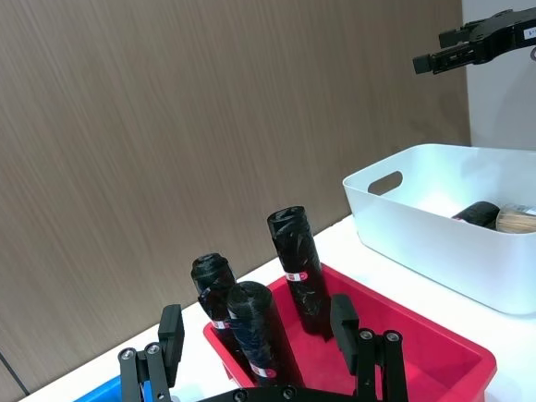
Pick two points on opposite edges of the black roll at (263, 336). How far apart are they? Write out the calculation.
Real span ≈ 3.9 cm
Opposite edges: (240, 345), (284, 329)
Apparent span = √((284 − 240)² + (345 − 329)²) = 47 px
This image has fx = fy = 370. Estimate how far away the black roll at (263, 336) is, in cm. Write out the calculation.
Distance = focal length × real span ÷ apparent span = 370 × 3.9 ÷ 47 = 30.7 cm
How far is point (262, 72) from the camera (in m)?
0.590
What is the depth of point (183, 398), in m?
0.436
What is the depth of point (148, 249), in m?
0.559
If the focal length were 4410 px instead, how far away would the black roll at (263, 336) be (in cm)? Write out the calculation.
Distance = focal length × real span ÷ apparent span = 4410 × 3.9 ÷ 47 = 365.9 cm
